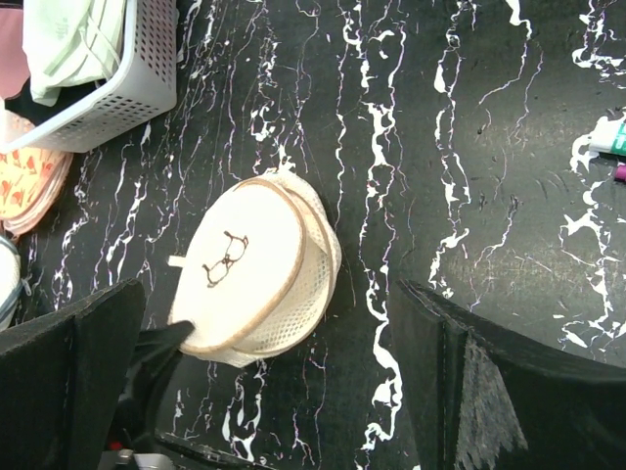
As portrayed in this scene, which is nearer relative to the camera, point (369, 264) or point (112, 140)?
point (369, 264)

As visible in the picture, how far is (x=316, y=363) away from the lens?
36.0 cm

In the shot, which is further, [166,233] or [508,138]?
[166,233]

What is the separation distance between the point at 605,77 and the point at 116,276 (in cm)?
51.5

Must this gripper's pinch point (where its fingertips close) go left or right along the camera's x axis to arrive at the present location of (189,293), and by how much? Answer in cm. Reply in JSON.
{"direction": "left", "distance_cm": 9.5}

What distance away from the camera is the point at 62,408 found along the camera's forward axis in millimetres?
89

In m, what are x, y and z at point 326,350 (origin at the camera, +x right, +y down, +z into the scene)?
(0.011, 0.097, 0.359)

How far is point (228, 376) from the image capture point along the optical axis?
0.400 metres

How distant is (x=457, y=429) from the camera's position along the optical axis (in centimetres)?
9.5

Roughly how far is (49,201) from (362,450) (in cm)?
52.6

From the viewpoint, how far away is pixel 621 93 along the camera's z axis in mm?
299

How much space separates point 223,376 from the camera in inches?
15.83

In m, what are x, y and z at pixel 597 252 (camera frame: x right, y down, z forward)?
(0.185, 0.011, 0.285)

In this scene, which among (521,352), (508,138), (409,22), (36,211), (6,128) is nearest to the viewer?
(521,352)

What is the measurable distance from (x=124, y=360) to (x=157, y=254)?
0.375 metres

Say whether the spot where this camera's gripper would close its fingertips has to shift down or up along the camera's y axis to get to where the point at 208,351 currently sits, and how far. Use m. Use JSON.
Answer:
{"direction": "down", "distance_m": 0.072}

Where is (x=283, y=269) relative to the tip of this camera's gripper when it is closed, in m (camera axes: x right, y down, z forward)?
(-0.007, 0.009, 0.184)

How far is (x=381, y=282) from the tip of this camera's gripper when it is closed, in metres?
0.214

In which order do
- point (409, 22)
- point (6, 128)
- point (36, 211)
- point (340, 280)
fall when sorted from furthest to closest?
point (36, 211)
point (6, 128)
point (409, 22)
point (340, 280)

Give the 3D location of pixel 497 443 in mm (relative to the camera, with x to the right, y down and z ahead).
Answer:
(33, 38, 78)

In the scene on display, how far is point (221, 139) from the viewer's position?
1.549ft

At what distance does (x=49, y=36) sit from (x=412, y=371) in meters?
0.523

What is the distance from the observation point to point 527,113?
325mm

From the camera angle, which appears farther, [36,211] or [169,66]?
[36,211]

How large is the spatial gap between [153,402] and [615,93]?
1.274 feet

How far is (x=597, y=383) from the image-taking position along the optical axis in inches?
2.17

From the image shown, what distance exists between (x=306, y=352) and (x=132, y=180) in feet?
1.084
